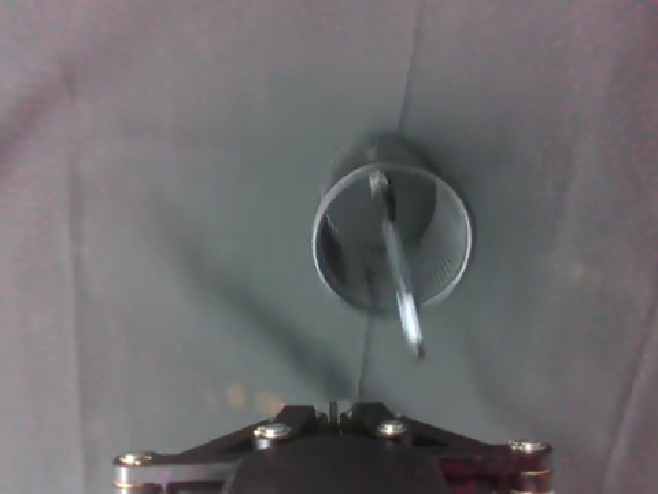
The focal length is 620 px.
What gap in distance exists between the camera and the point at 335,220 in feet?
1.430

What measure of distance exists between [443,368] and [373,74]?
0.220m

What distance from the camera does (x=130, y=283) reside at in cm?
44.9

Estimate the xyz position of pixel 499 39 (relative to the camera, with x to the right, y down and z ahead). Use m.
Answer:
(0.114, -0.139, 0.411)

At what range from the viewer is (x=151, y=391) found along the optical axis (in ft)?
1.537

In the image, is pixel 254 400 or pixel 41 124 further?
pixel 254 400

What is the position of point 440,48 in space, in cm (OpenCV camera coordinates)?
(7.5, -13.3, 41.2)

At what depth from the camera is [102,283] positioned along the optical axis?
1.472 ft

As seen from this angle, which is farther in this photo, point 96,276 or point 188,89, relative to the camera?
point 96,276

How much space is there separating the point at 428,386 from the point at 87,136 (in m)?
0.302

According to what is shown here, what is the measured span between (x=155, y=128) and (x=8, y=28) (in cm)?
10.9

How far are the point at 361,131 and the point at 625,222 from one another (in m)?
0.201

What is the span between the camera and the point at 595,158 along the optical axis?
0.430 m

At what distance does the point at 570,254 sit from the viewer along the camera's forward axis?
1.462ft

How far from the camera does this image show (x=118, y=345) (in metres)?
0.460

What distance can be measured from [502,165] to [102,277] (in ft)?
0.966

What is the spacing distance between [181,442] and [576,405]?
0.303 meters

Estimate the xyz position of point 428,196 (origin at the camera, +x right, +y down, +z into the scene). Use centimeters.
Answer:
(7.0, -3.5, 43.4)

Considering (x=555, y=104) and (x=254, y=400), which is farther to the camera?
(x=254, y=400)

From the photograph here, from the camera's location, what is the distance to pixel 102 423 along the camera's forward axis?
47.4cm

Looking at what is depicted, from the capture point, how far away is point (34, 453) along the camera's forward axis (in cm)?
48.0
